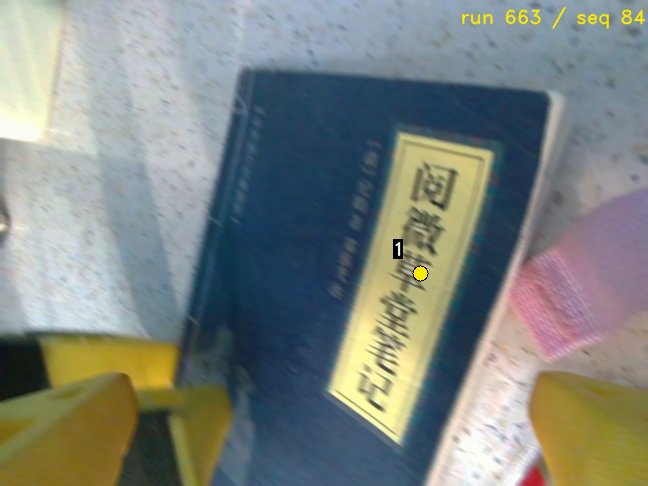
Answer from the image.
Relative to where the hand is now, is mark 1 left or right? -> right
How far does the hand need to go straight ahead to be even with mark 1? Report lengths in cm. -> 3.3
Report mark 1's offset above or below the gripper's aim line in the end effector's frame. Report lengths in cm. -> up 1.3
